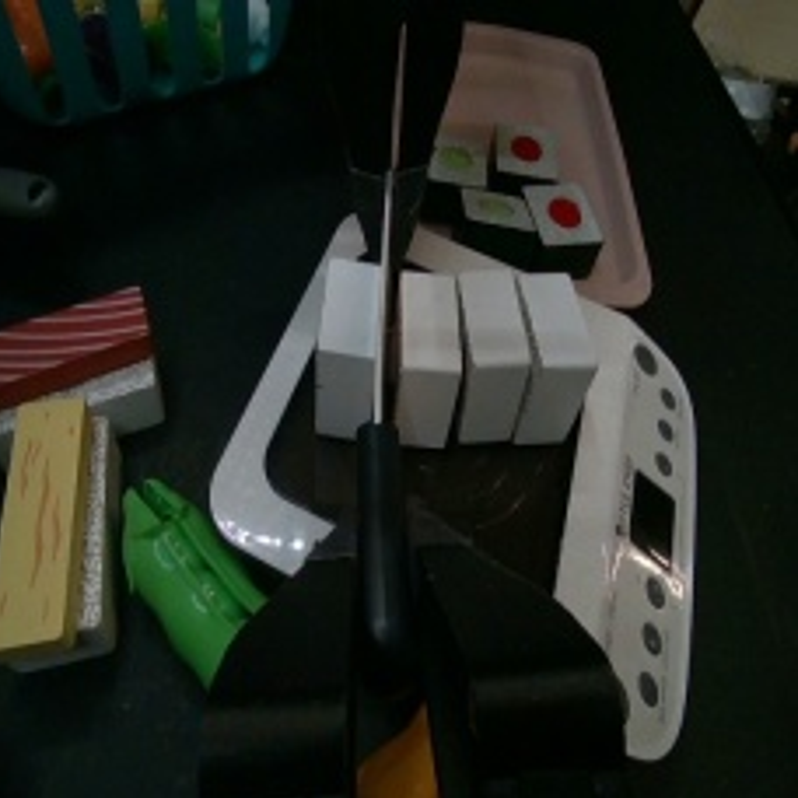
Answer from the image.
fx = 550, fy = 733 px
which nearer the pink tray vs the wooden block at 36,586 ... the wooden block
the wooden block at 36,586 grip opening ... 2.5 centimetres
